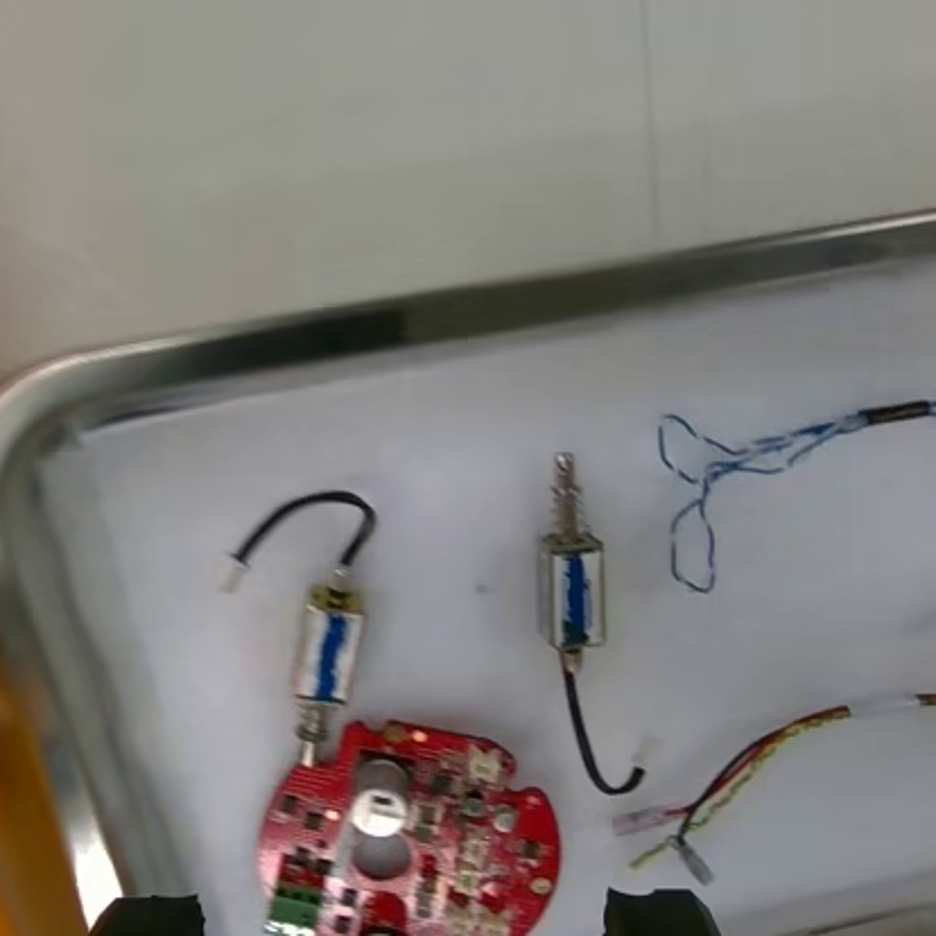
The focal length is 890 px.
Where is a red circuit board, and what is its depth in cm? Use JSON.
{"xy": [478, 864], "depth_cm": 26.4}
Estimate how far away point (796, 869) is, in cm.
30.5
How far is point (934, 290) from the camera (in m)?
0.246
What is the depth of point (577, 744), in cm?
27.5
